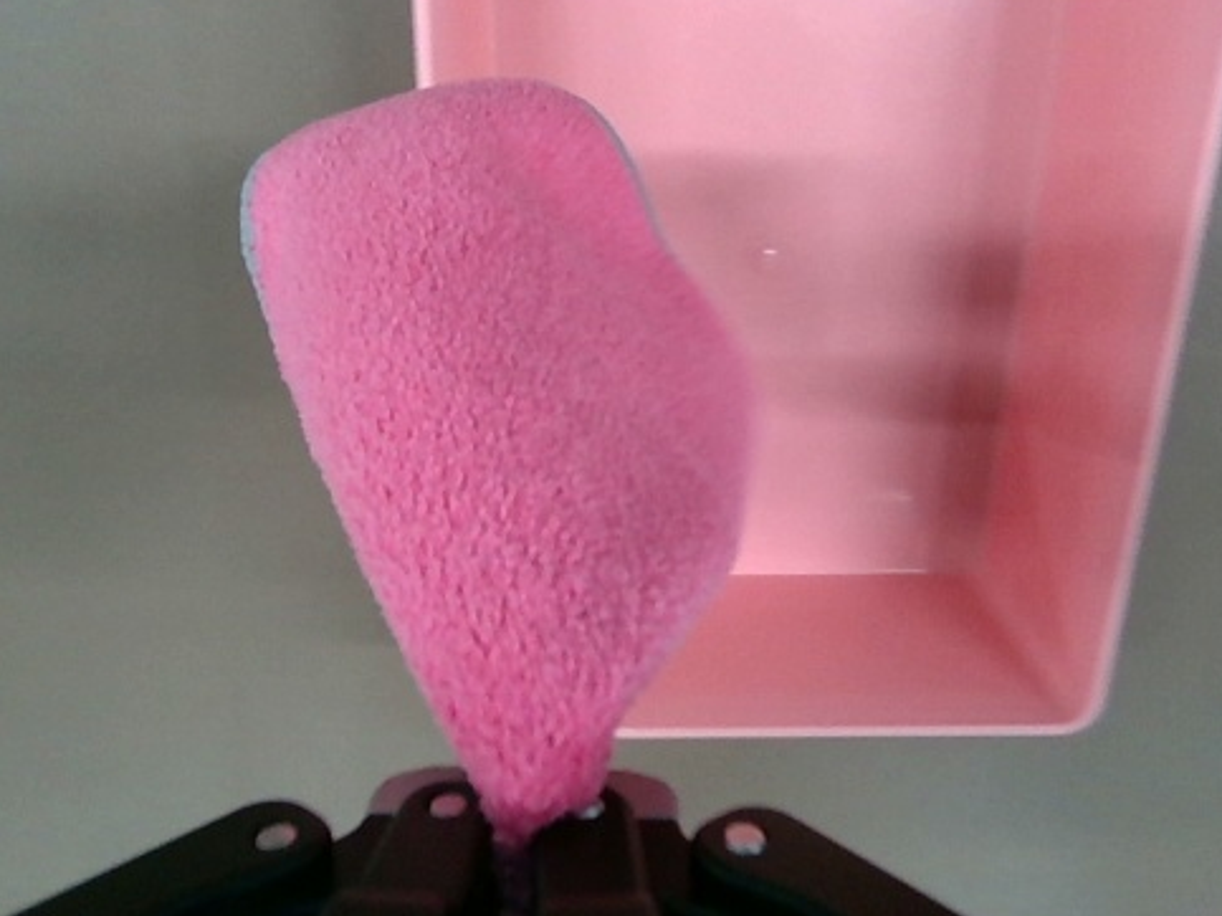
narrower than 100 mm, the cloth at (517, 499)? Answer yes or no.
Yes

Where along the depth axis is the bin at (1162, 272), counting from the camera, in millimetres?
322 mm

